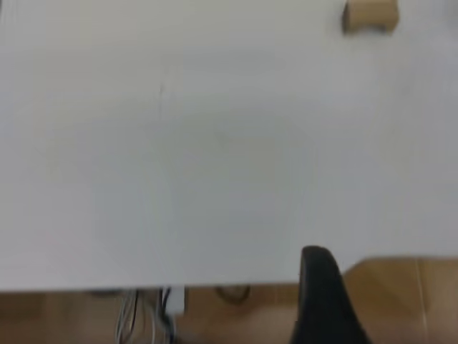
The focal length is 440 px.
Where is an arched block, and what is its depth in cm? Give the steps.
Pixel: (368, 13)
Opposite edges: (342, 16), (398, 16)
Span in the image = 398 - 342 = 56 px
True span ≈ 6.2 cm
Distance = focal length * true span / span in the image = 440 * 6.2 / 56 = 48.7 cm
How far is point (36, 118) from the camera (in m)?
0.500
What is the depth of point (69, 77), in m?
0.514
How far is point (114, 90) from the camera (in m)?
0.507
